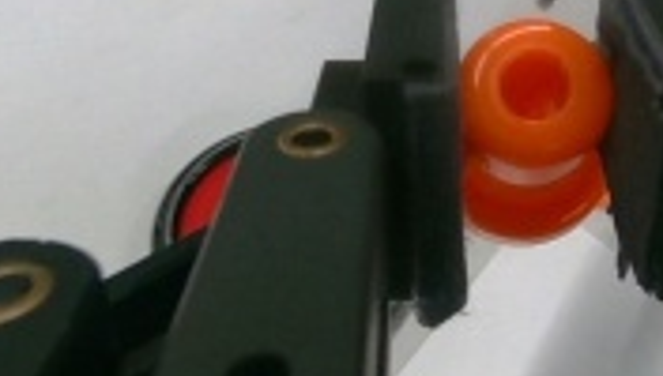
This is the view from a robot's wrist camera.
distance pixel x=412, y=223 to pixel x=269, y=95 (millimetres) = 181
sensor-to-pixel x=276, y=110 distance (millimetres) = 258
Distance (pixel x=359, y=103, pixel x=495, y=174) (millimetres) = 26
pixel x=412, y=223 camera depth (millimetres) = 85
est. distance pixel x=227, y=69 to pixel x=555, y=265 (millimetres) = 119
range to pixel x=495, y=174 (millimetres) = 103
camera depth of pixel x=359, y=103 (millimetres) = 85
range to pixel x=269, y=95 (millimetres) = 261
